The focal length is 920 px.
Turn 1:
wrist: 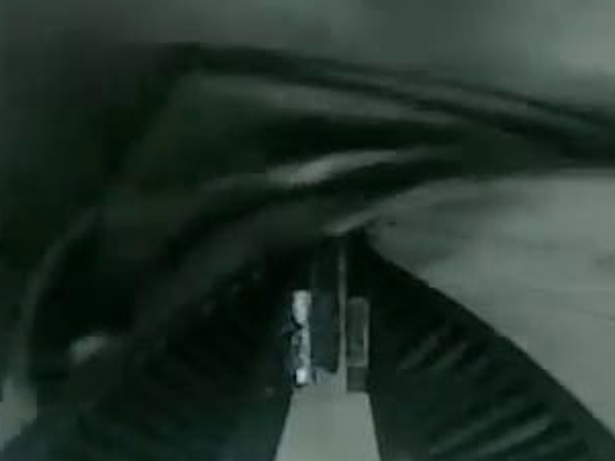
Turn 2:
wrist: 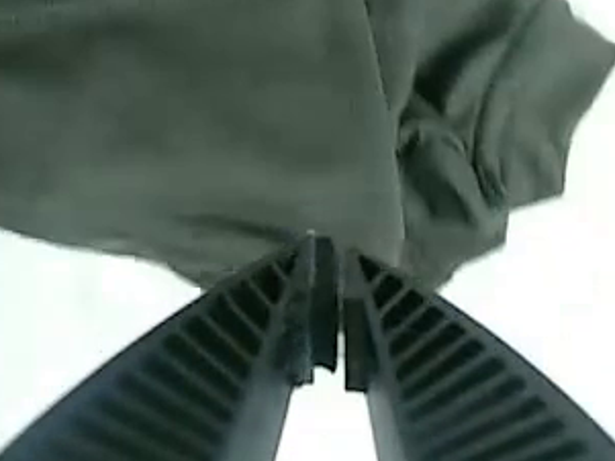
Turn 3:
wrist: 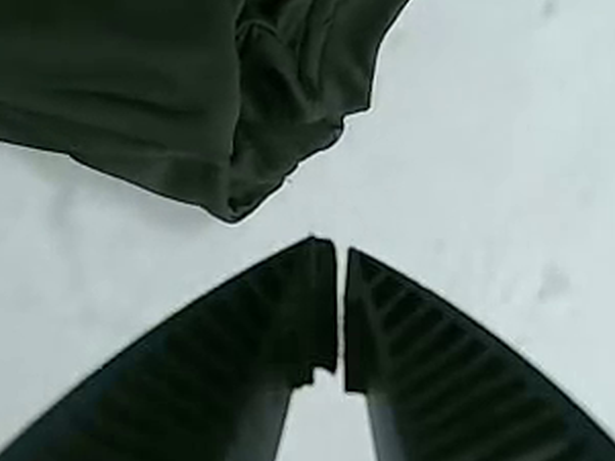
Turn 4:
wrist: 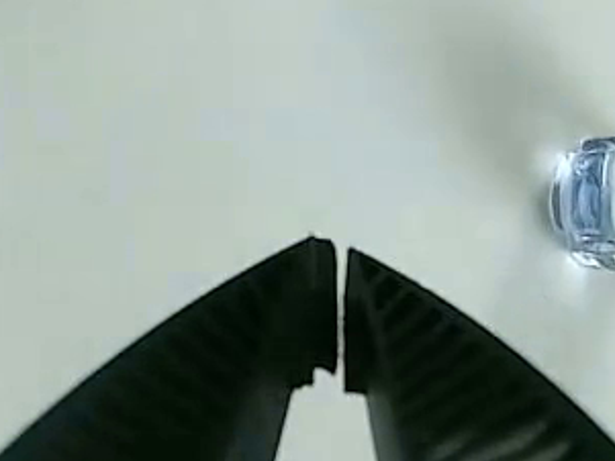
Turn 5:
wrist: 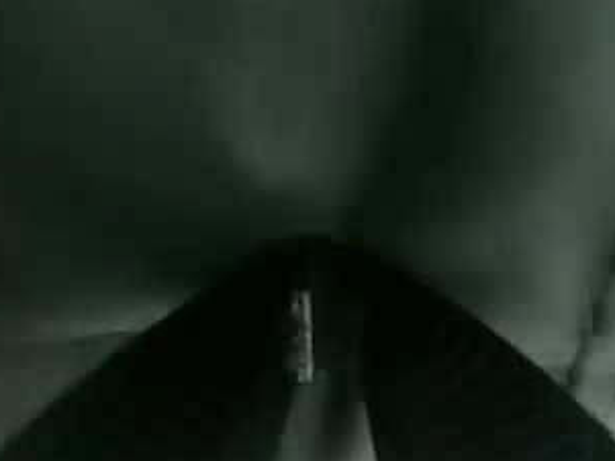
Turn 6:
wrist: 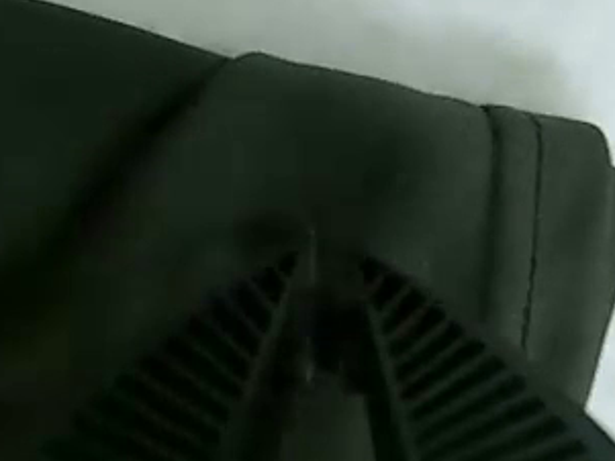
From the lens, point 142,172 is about 0.138 metres away.
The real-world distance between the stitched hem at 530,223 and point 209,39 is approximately 0.057 metres.
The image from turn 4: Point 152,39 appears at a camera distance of 0.329 metres.
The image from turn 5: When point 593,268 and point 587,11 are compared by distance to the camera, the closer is point 587,11.
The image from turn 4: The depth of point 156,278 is 0.330 metres.
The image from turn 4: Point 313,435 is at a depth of 0.354 metres.
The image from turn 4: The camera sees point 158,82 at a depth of 0.331 metres.
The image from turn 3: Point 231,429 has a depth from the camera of 0.099 metres.
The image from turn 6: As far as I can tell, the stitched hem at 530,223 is 0.137 metres from the camera.
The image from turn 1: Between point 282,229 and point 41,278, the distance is 0.039 metres.
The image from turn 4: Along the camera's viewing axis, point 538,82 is 0.400 metres out.
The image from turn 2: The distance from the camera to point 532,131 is 0.238 metres.
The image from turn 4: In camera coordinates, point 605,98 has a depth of 0.415 metres.
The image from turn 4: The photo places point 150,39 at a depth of 0.329 metres.
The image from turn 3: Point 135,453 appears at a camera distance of 0.095 metres.
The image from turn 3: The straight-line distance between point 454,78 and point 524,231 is 0.060 metres.
